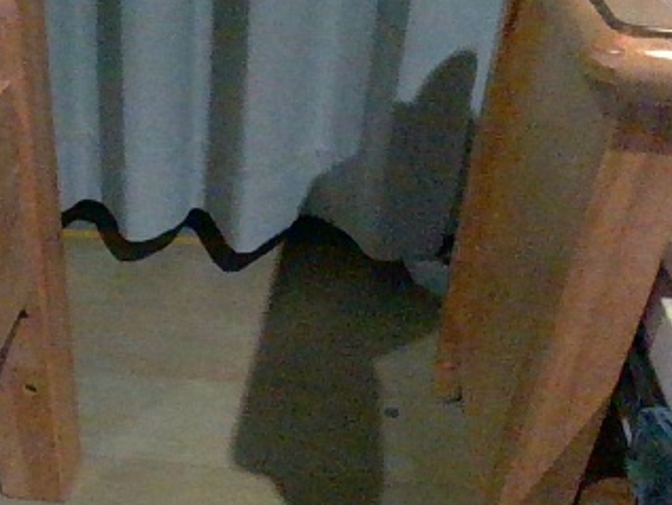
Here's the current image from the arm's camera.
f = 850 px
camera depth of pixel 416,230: 102 centimetres
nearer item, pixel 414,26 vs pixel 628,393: pixel 628,393
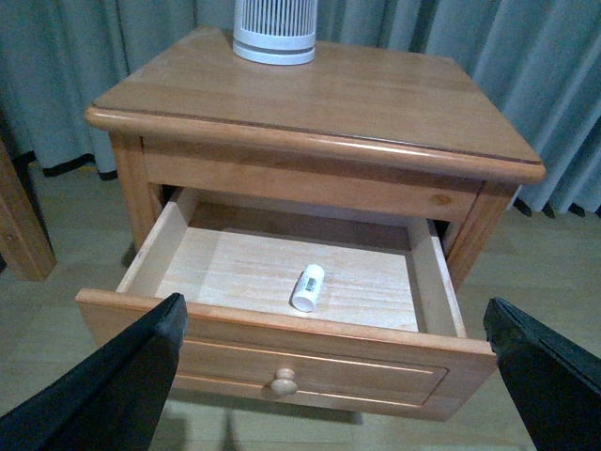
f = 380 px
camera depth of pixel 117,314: 32 centimetres
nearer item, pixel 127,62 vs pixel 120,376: pixel 120,376
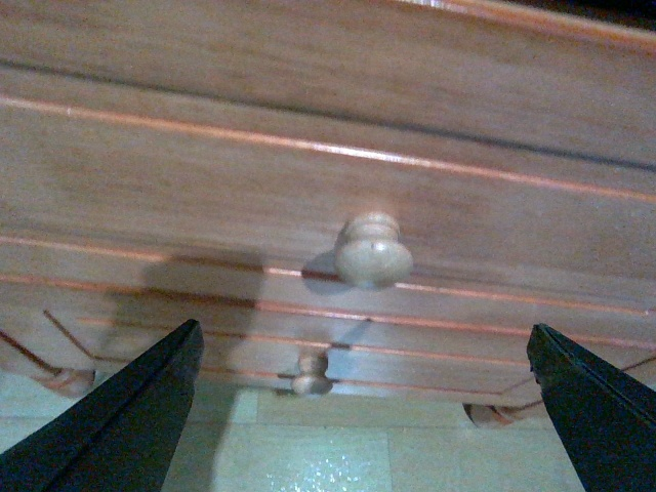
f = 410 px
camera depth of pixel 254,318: 20 centimetres
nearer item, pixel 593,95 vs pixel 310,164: pixel 593,95
